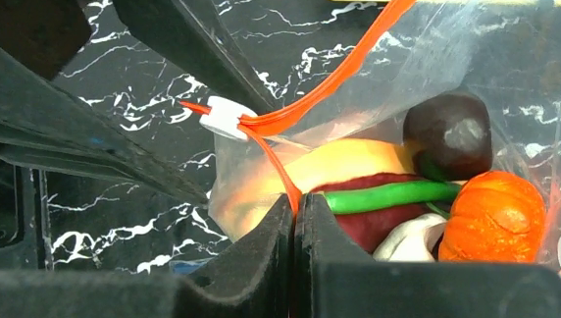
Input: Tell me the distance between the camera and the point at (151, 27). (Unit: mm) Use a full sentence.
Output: Along the camera's viewing axis, the point at (151, 27) is 167 millimetres out.
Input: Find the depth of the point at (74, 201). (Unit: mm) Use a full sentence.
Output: Relative to the camera, the point at (74, 201) sits at a depth of 404 millimetres.
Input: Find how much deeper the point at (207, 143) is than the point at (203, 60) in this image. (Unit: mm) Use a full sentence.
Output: The depth offset of the point at (207, 143) relative to the point at (203, 60) is 250 millimetres.
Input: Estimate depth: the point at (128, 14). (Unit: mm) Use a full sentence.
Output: The point at (128, 14) has a depth from the camera of 169 millimetres.
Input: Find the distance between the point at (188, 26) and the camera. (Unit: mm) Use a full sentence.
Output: The point at (188, 26) sits 150 millimetres from the camera.
